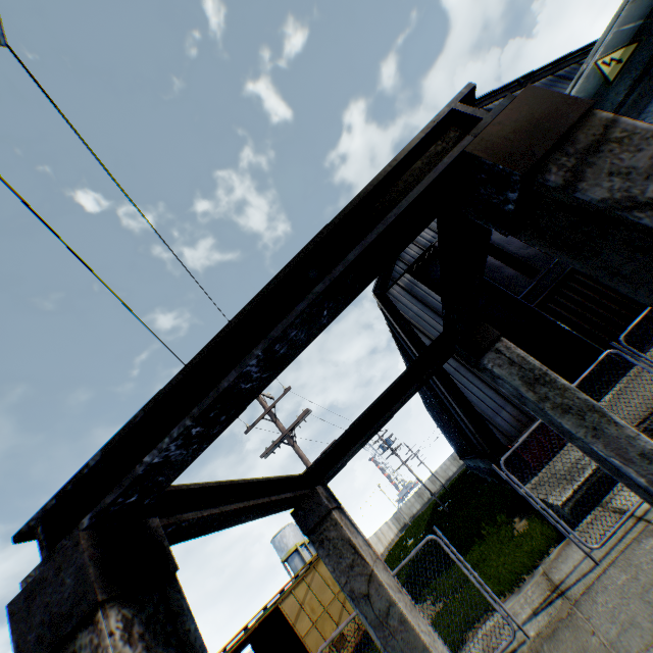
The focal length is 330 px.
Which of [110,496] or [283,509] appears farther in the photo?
[283,509]

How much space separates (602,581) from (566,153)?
769 cm

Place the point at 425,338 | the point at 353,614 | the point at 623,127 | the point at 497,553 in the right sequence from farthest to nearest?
the point at 425,338, the point at 497,553, the point at 353,614, the point at 623,127

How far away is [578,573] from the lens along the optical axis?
246 inches

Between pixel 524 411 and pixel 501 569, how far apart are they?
705 cm

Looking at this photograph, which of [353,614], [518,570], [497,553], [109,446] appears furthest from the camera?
[497,553]

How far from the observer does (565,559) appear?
7020 mm

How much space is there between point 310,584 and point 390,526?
60.9 m

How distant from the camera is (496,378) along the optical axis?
287 cm

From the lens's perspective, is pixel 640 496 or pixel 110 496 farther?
pixel 640 496

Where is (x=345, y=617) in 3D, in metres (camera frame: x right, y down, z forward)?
(0.85, 13.09, 14.67)

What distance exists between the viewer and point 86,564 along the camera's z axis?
1021mm

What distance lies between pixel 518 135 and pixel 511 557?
12.2 metres

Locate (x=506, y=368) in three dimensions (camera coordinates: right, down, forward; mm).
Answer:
(1539, 362, 2791)

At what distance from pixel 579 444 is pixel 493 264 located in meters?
16.5

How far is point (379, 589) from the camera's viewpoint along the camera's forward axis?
252 cm

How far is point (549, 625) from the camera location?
225 inches

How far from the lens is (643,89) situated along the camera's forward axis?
1.77m

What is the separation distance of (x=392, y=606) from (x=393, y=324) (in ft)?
55.9

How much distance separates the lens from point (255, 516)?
231 centimetres

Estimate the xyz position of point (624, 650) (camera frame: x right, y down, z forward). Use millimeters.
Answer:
(3781, 4104, 4137)

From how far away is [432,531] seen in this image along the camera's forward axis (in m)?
27.5
